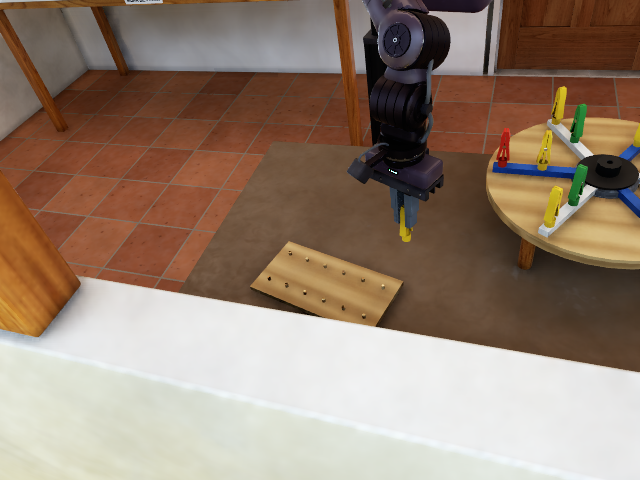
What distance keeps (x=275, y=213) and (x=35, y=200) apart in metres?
2.046

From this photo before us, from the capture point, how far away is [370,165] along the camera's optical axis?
27.72 inches

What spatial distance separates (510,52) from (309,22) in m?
1.132

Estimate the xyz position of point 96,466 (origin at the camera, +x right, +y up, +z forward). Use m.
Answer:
(-0.418, -0.423, 0.966)

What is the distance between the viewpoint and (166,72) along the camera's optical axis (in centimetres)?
351.0

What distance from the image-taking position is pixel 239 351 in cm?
57.6

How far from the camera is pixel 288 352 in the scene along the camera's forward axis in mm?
566

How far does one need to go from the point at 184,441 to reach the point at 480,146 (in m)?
2.091

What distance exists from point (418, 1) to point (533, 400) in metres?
0.489

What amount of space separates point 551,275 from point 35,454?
3.503ft

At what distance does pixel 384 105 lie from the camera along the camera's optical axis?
0.673 meters

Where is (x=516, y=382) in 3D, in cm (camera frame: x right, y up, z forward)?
(19.1, -13.9, 50.3)

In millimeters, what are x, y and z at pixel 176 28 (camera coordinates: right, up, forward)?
(-908, 1339, 3272)

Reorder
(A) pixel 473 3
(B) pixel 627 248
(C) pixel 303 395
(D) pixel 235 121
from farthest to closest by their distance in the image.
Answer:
(D) pixel 235 121
(A) pixel 473 3
(B) pixel 627 248
(C) pixel 303 395

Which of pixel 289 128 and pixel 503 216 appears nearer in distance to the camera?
pixel 503 216

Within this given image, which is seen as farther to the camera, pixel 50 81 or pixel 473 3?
pixel 50 81

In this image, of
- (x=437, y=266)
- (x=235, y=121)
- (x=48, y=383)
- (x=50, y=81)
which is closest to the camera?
(x=48, y=383)

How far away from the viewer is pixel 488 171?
920 mm

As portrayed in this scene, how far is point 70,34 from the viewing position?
11.622 ft

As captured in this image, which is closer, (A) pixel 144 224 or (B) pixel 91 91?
(A) pixel 144 224

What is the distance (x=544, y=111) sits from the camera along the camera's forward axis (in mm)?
2550

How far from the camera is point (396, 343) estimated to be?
0.554m

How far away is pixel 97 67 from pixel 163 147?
135.7 centimetres
